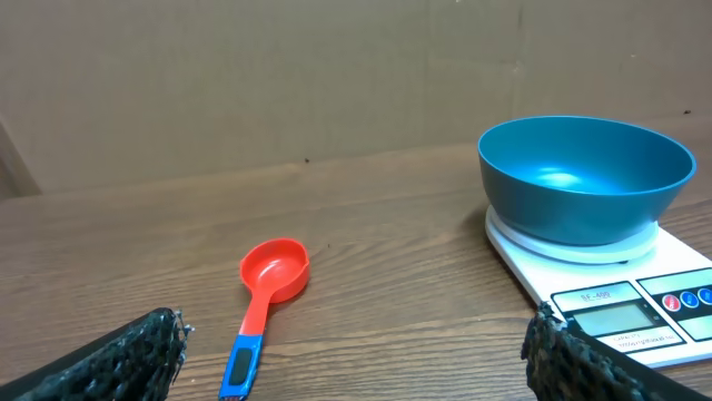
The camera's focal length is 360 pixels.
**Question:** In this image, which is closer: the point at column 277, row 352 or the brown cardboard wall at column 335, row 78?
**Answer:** The point at column 277, row 352 is the nearer one.

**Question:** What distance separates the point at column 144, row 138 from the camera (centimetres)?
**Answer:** I'd say 57.3 centimetres.

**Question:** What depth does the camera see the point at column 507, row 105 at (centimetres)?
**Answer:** It's roughly 60.1 centimetres from the lens.

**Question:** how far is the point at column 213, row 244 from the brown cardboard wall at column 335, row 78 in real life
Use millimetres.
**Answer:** Just about 305 millimetres.

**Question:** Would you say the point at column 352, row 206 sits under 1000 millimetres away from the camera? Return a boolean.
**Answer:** True

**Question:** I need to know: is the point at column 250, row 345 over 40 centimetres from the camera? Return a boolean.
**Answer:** False

